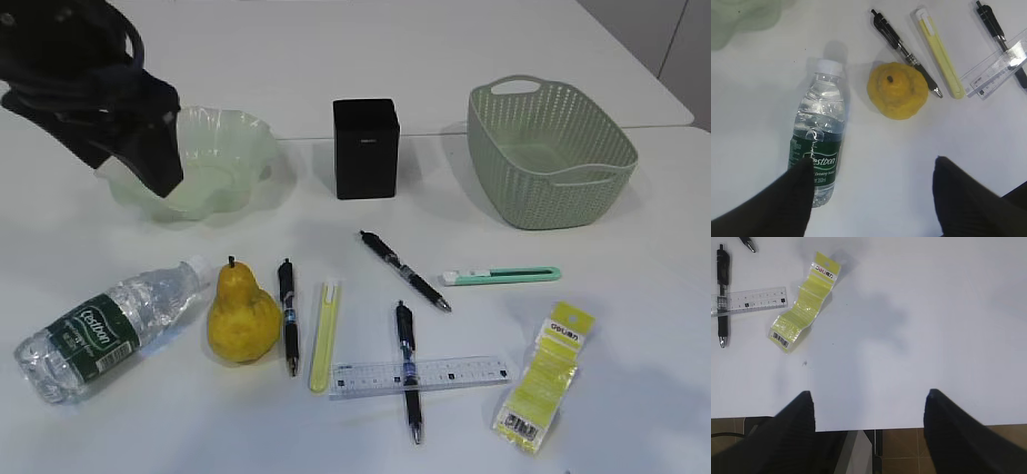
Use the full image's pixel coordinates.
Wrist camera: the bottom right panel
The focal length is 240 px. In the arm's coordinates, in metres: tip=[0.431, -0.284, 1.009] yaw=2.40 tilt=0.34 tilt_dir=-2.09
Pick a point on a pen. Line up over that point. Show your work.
Pen: at (722, 296)
Spot straight below the gripper: (877, 350)
Error right in the picture ≈ -0.219 m
Error up in the picture ≈ 0.076 m
Picture right, in the arm's axes = (cos(yaw), sin(yaw)) = (cos(2.40), sin(2.40)) = (-0.737, 0.675)
Picture up, in the arm's axes = (-sin(yaw), cos(yaw)) = (-0.675, -0.737)
Move = error right × picture right + error up × picture up = -0.219 × (-0.737, 0.675) + 0.076 × (-0.675, -0.737) = (0.110, -0.204) m
New position = tip + move = (0.431, -0.284) + (0.110, -0.204) = (0.541, -0.488) m
Length of the move = √(0.110² + (-0.204)²) = 0.232 m
Lined up before the move (within 0.02 m)? 0.232 ≥ 0.02, so no
